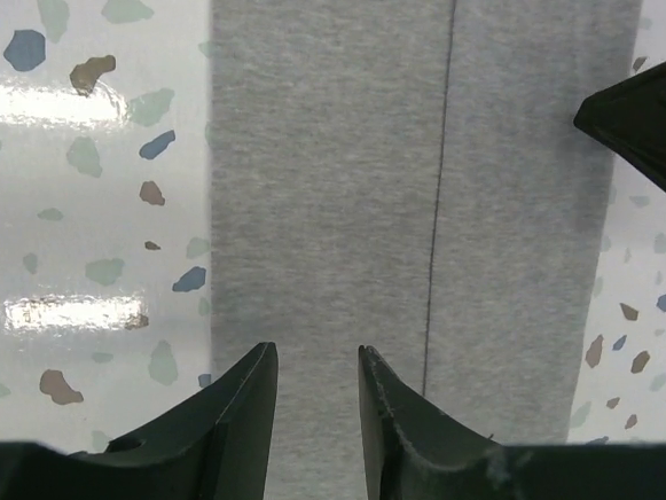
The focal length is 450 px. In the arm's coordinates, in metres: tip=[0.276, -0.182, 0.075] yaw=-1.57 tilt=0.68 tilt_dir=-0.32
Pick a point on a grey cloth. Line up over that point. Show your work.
Grey cloth: pixel (525, 180)
Spot straight below the gripper: (286, 304)
Offset right in the picture ≈ 0.125 m
Offset up in the picture ≈ 0.058 m
Picture right, in the arm's axes = (cos(yaw), sin(yaw)) = (cos(-1.57), sin(-1.57)) = (0.001, -1.000)
Picture up, in the arm's axes = (-sin(yaw), cos(yaw)) = (1.000, 0.001)
Move = offset right · picture right + offset up · picture up = 0.125 · (0.001, -1.000) + 0.058 · (1.000, 0.001) = (0.058, -0.125) m
Target = tip + move = (0.276, -0.182) + (0.058, -0.125) = (0.334, -0.307) m
Distance to move = √(0.058² + (-0.125)²) = 0.138 m
Lined up to begin with (within 0.02 m)? 0.138 ≥ 0.02, so no
